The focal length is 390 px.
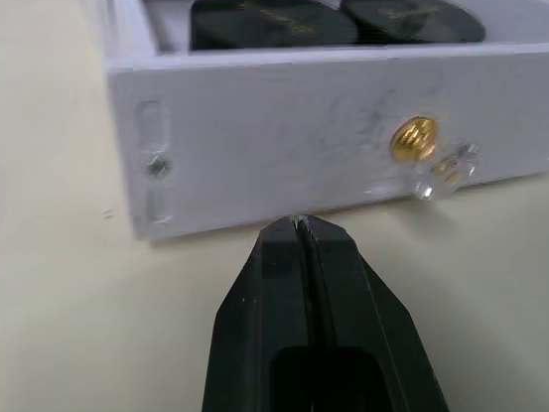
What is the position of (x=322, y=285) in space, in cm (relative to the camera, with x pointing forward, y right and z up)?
(6.7, 0.8, -1.3)

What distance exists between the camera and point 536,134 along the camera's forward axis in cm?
12.2

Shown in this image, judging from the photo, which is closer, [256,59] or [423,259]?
[256,59]

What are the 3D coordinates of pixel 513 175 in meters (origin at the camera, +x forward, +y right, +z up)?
(0.135, 0.081, 0.011)

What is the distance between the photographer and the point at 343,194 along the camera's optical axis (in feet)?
0.362

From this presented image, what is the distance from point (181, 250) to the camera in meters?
0.101

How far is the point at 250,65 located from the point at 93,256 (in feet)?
0.203

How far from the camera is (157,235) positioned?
0.319 ft

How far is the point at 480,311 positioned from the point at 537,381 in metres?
0.018

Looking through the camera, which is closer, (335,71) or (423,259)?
(335,71)

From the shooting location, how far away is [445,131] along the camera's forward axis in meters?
0.106

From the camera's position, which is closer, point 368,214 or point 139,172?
point 139,172

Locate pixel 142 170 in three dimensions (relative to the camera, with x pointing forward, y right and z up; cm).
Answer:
(8.2, -2.8, 0.8)

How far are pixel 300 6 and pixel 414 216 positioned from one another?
0.244 ft

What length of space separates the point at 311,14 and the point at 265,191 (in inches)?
2.36

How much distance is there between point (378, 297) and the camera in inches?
2.67

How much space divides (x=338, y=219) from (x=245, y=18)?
65mm

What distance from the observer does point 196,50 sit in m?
0.111

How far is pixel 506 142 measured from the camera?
0.392 feet

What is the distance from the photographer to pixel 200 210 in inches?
3.78

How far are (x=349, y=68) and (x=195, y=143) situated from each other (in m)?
0.037
